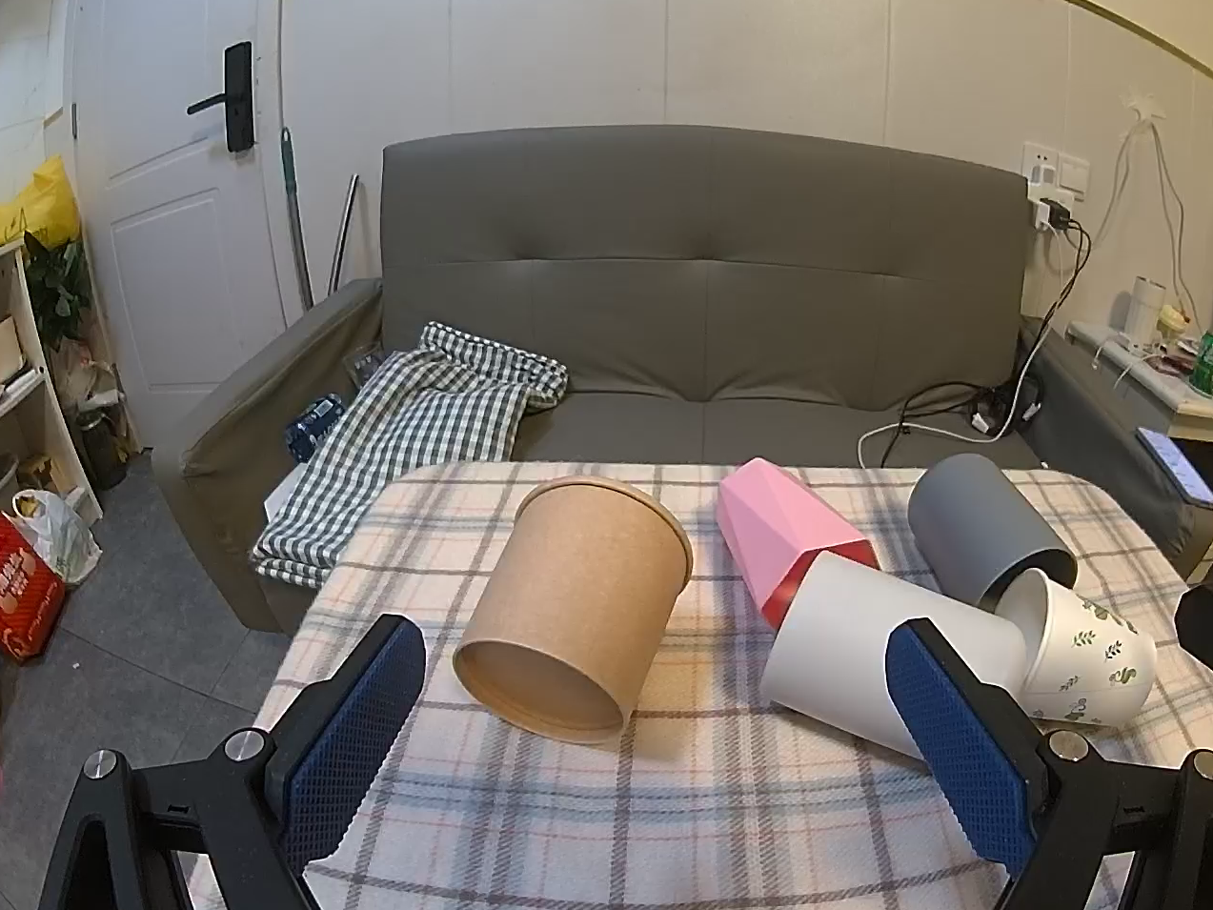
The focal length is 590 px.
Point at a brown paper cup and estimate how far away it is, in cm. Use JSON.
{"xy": [566, 629], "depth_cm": 19.9}
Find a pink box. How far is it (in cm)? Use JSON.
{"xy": [778, 526], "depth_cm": 27.6}
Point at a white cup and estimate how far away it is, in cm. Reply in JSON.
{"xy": [1090, 663], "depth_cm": 19.3}
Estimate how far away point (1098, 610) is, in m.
0.209
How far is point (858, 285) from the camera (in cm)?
88.6
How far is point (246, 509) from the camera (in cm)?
66.4
